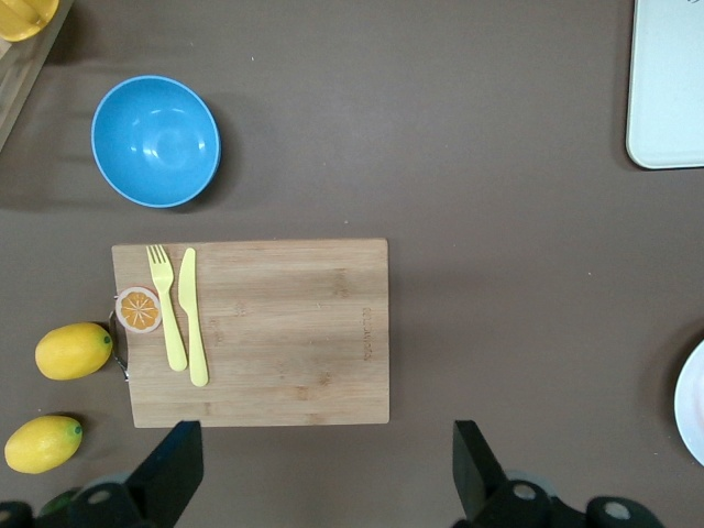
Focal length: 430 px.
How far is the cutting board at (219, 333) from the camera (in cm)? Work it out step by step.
True span: about 32.2 cm
Edge pixels: (126, 335), (387, 331)
Span in pixels = sqrt((387 - 126)^2 + (335 - 331)^2) = 261 px
Depth = focal length * true span / span in pixels = 430 * 32.2 / 261 = 53.0 cm
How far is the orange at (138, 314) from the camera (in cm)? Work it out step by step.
True span: about 5.6 cm
Edge pixels: (138, 287), (138, 332)
Span in pixels = 332 - 287 = 45 px
Depth = focal length * true span / span in pixels = 430 * 5.6 / 45 = 53.5 cm
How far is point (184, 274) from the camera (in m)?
0.509
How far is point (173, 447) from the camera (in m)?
0.129
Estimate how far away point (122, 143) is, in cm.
46.9
